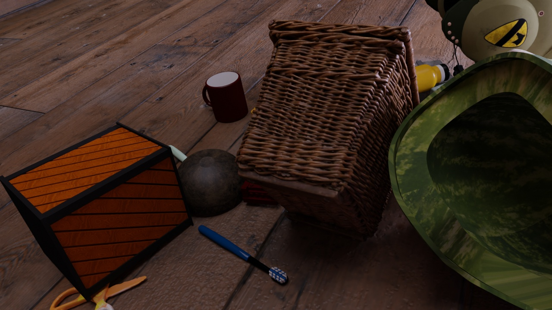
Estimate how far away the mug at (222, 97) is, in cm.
83.7
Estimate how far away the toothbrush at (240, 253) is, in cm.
53.5
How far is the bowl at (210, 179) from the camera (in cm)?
62.8
